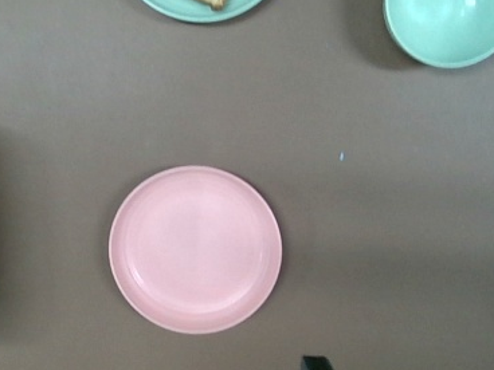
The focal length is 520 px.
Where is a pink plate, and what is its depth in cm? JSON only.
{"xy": [195, 235], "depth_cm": 60.8}
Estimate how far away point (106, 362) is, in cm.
63.8
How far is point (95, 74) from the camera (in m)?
0.59
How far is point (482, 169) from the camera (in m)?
0.58
